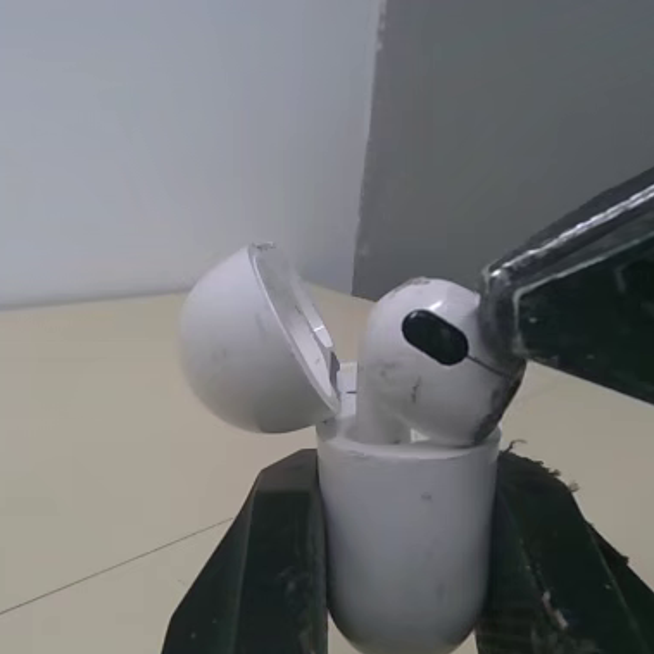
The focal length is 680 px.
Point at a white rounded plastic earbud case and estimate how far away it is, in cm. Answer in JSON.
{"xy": [411, 501], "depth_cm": 7.0}
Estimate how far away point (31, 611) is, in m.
0.233
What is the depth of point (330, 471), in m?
0.075
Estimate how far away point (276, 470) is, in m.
0.084
